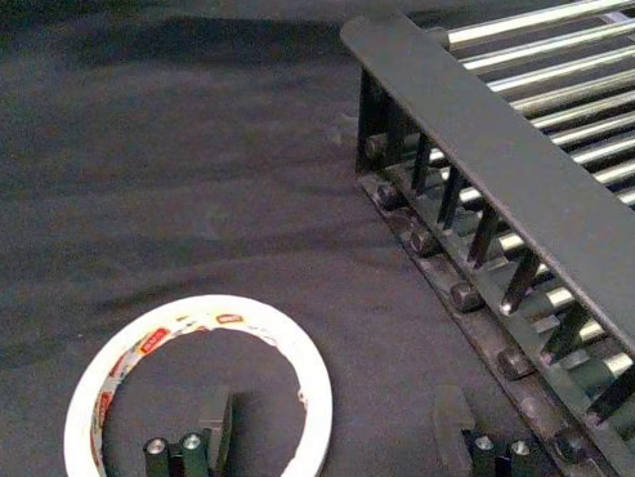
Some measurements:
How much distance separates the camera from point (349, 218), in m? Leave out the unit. 0.246
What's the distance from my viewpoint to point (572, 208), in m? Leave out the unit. 0.126
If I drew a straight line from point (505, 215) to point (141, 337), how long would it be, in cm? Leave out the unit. 13.9
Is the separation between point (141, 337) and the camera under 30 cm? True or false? True.
